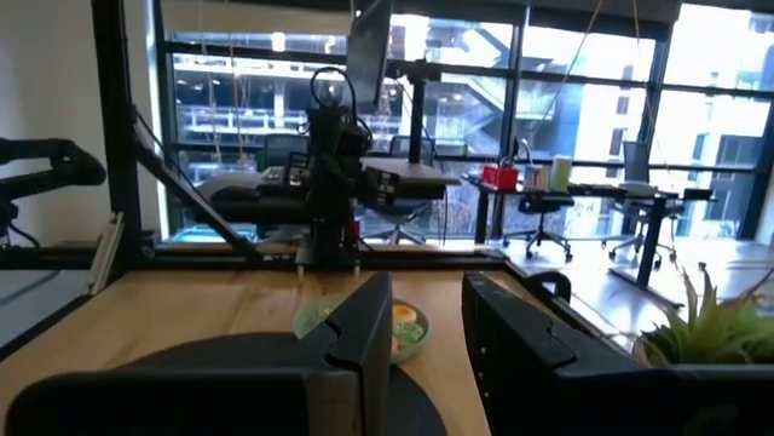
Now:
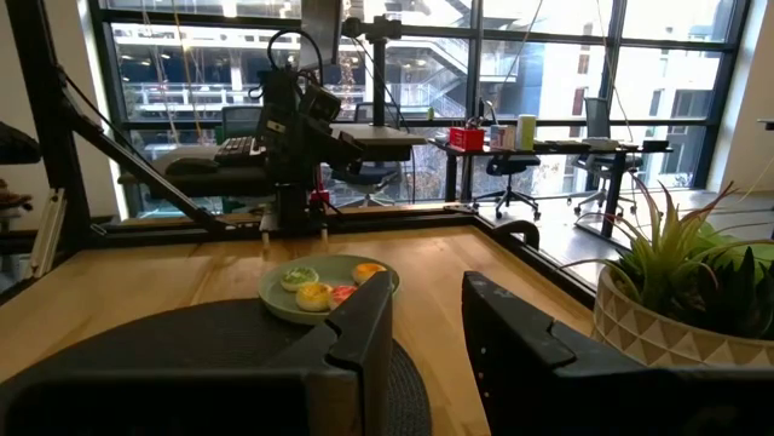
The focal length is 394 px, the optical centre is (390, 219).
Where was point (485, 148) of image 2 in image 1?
[518, 187]
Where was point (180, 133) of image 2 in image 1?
[223, 155]
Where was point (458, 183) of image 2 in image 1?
[489, 218]
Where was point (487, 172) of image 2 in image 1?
[519, 209]
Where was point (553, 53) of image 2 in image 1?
[591, 94]
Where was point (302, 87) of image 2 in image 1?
[343, 127]
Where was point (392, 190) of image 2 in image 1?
[422, 221]
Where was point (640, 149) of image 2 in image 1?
[681, 197]
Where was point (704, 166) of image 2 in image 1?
[752, 216]
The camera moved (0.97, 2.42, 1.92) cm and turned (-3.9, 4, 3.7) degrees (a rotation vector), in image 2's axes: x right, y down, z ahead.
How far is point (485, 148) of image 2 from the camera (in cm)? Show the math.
In image 1: (518, 187)
Lens distortion: small
With the camera's turn undone = (518, 187) rotated by (3.9, -4, -3.7) degrees = (486, 153)
Shift in y = 153 - 148 = 5 px, too small to triangulate
Estimated depth ≈ 231.2 cm
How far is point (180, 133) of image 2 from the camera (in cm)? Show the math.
In image 1: (223, 155)
Lens distortion: small
With the camera's turn undone = (223, 155) rotated by (3.9, -4, -3.7) degrees = (182, 137)
Shift in y = 137 - 133 = 4 px, too small to triangulate
Estimated depth ≈ 271.3 cm
